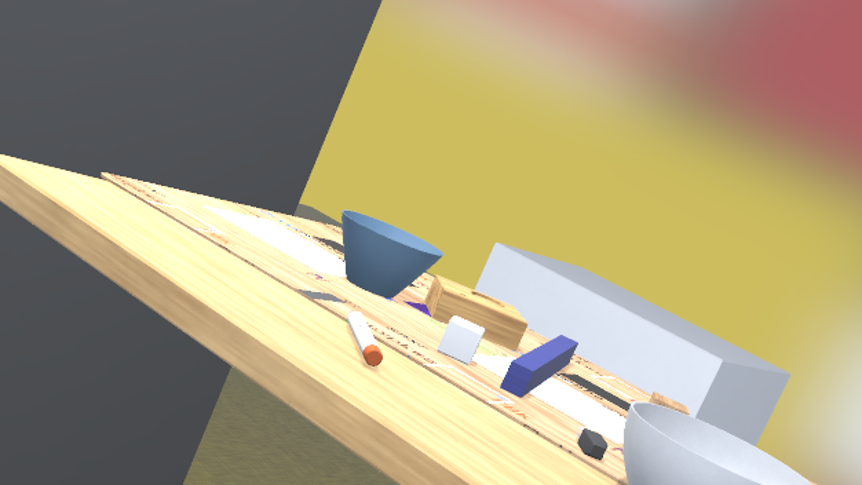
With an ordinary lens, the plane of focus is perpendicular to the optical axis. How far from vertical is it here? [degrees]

6

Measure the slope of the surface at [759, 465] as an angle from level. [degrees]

80

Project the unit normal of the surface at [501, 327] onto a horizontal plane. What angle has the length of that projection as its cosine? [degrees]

0

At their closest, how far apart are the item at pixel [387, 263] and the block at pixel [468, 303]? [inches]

0.8

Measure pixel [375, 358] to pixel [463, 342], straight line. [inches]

5.9

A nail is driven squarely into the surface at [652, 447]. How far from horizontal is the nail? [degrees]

12

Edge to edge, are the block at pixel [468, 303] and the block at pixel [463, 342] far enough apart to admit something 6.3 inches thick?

No.

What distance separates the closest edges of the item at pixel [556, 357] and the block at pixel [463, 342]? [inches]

1.3

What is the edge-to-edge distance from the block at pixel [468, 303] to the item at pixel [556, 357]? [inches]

1.0

